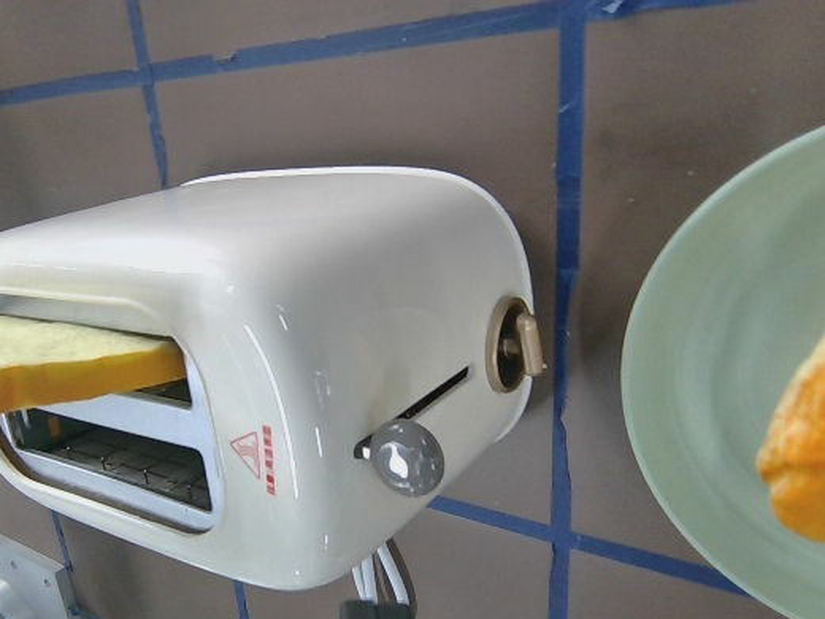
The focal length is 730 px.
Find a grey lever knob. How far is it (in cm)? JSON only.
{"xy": [406, 456], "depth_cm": 21.3}
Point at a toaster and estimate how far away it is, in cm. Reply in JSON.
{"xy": [343, 308], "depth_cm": 22.5}
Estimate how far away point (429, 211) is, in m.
0.28
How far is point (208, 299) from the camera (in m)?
0.22
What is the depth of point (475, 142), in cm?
32.3
